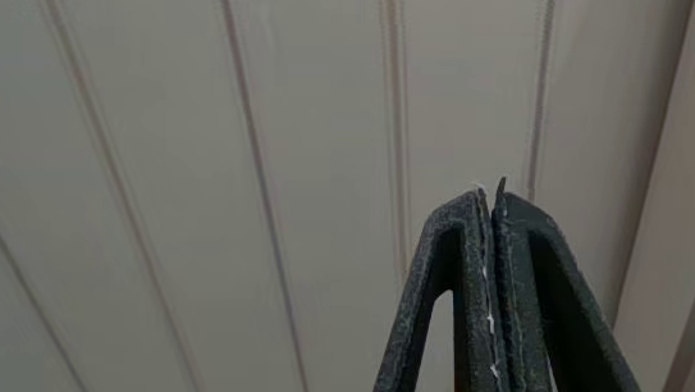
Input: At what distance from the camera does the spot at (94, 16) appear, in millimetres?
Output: The depth is 625 millimetres.
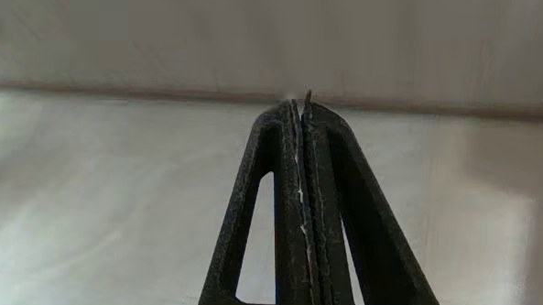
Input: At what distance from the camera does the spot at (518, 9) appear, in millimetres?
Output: The depth is 849 millimetres.
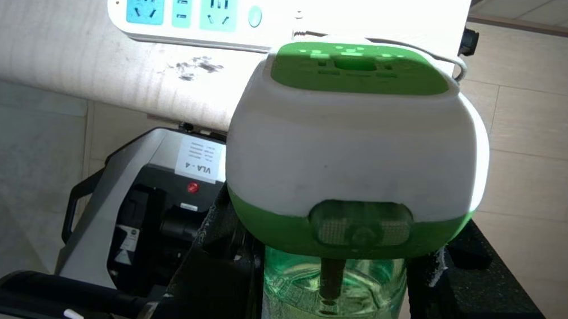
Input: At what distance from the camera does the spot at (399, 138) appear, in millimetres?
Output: The depth is 63 millimetres.
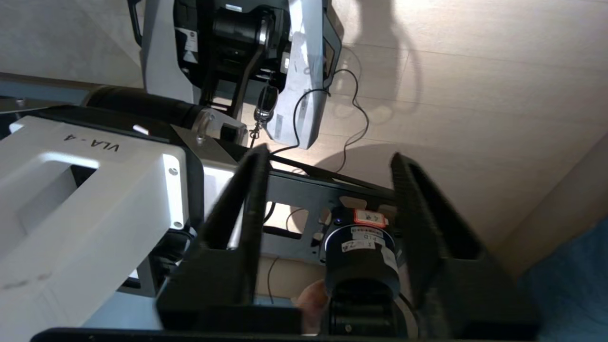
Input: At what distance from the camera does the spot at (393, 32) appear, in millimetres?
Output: The depth is 1047 millimetres.
